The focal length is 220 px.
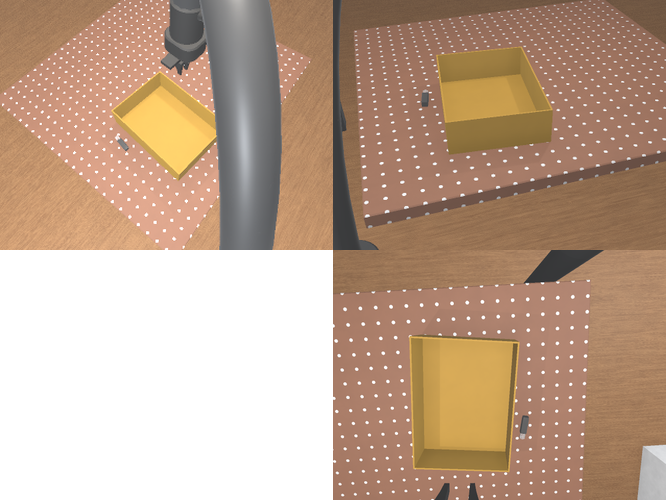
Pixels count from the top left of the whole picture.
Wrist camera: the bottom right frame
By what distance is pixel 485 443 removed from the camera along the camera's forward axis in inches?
21.04

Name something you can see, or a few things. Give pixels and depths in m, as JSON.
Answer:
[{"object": "plug", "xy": [524, 426], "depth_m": 0.519}, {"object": "bin", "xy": [462, 402], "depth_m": 0.509}]

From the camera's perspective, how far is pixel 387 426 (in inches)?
20.29

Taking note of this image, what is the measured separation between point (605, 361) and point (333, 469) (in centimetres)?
141.3

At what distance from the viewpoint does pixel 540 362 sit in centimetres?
50.1

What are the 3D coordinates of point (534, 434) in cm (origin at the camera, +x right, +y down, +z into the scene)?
(8.5, 14.4, 53.9)

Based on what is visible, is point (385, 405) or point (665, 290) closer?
point (385, 405)

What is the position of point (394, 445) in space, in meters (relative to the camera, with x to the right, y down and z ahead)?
(-0.255, 0.172, 0.527)

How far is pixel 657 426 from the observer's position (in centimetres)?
150.9

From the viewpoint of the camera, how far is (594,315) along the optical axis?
1326 mm

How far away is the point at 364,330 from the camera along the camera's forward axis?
465 millimetres

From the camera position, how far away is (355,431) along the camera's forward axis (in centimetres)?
51.4

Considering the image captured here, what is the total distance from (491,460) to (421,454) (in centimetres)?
16.4

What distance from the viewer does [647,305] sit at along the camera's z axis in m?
1.331

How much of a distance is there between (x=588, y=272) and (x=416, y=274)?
97.8cm

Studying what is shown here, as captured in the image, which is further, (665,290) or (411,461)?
(665,290)

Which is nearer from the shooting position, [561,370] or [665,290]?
[561,370]

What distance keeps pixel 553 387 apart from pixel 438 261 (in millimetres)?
1070
